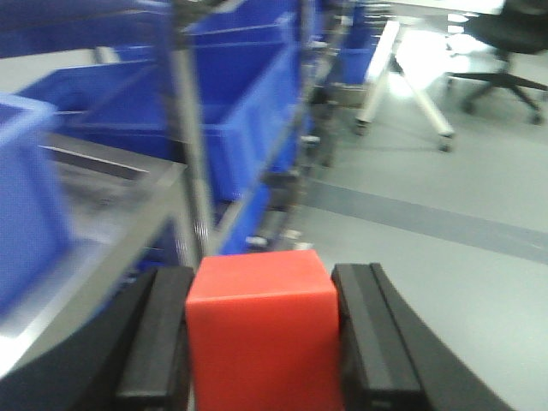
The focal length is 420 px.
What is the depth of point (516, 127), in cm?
251.2
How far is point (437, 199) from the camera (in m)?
1.968
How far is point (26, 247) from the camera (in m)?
0.413
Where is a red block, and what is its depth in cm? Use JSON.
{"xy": [257, 338], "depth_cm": 9.6}
